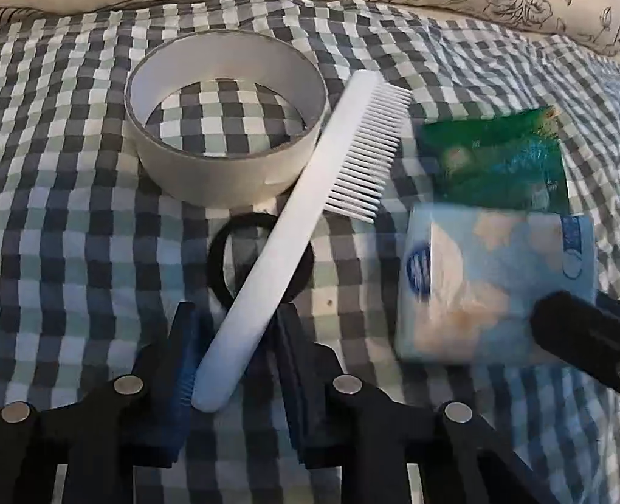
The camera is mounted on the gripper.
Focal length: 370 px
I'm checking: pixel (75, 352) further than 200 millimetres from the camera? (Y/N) N
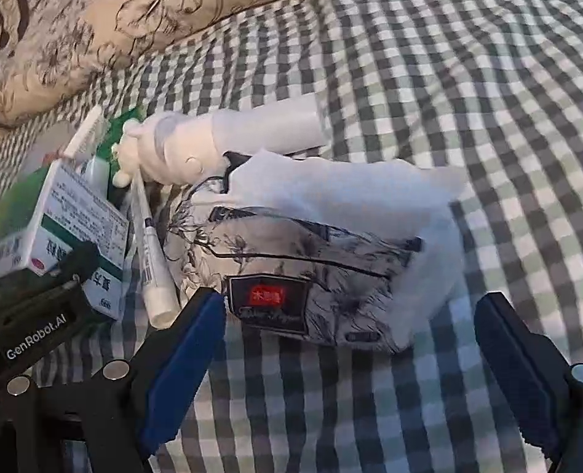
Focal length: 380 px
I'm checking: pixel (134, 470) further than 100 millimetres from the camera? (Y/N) N
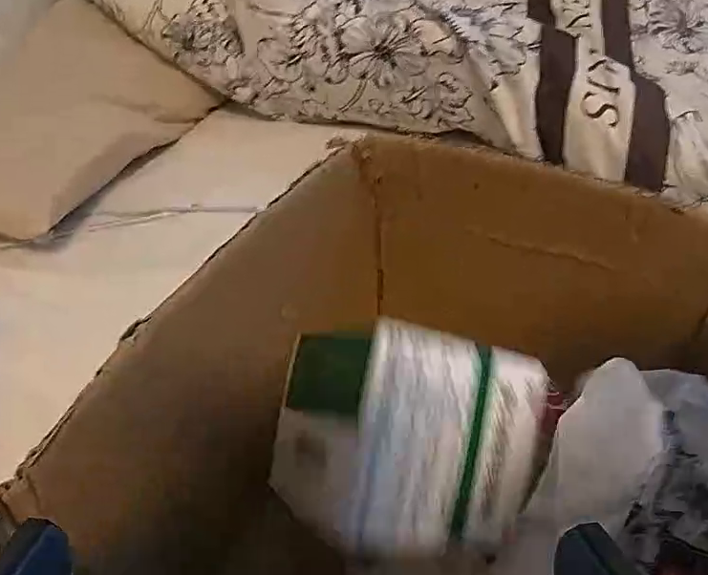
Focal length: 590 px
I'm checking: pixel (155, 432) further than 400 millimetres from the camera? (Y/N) N
